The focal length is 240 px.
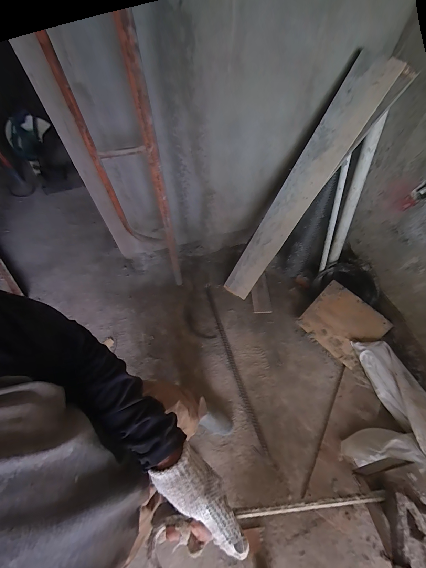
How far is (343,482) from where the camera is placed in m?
1.059

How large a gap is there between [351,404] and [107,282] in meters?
1.584

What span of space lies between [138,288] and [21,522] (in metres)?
1.465

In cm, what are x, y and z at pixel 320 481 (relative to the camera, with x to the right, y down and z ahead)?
(47.2, 86.7, 105.7)

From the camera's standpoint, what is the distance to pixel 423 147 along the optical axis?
0.912 meters

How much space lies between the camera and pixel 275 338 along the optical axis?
4.611 feet

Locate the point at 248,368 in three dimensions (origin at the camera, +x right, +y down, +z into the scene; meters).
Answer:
(0.195, 0.460, 1.318)

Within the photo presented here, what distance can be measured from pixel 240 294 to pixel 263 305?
168 millimetres

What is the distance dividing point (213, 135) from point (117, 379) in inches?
39.01

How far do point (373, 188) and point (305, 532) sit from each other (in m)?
1.541

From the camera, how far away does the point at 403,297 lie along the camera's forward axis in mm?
1177

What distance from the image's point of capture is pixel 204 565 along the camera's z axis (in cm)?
93.8

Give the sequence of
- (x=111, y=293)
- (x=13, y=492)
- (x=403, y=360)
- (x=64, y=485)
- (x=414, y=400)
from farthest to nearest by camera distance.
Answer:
(x=111, y=293)
(x=403, y=360)
(x=414, y=400)
(x=64, y=485)
(x=13, y=492)

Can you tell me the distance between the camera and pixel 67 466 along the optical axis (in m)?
0.216

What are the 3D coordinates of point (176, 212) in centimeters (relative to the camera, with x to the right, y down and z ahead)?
(-20.2, -39.3, 132.7)

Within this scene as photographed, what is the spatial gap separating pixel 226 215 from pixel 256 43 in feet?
2.418

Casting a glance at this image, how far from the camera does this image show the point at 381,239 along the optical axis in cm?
119.6

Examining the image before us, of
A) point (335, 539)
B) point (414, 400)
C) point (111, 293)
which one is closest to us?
point (335, 539)

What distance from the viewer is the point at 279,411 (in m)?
1.220

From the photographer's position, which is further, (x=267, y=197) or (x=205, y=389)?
(x=267, y=197)

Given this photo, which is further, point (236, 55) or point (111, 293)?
point (111, 293)

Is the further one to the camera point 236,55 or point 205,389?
point 205,389

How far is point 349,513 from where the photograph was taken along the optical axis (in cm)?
103.5
